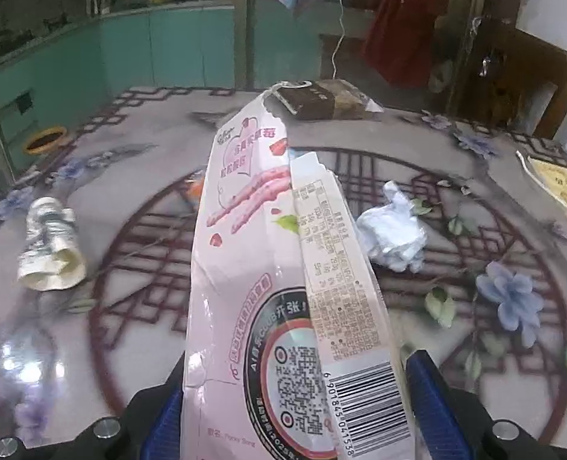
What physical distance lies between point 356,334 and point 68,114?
2.685 m

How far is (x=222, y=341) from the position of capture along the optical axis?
9.0 centimetres

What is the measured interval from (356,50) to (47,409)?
1089 mm

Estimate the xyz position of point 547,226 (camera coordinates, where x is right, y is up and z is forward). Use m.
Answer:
(0.322, 0.012, 0.372)

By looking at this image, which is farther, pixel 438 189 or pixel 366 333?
pixel 438 189

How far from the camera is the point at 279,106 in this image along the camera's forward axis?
0.585 m

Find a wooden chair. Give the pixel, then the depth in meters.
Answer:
(514, 69), 0.703 meters

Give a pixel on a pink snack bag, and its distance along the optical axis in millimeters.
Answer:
(297, 358), 83 millimeters

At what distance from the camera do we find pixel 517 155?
0.514 m

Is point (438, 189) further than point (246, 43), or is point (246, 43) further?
point (246, 43)

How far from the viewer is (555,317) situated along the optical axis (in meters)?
0.265

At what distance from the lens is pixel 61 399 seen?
20.5cm

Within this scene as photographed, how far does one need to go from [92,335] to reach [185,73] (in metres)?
2.621

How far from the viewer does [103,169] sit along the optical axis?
433 mm

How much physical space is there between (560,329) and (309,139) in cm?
38.0

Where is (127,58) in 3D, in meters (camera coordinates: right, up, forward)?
(-1.186, 1.315, 2.419)

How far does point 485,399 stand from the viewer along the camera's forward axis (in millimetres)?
212

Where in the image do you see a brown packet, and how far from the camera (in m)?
(322,99), 0.528 m

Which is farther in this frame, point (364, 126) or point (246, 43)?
point (246, 43)

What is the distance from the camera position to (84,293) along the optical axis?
0.280 m
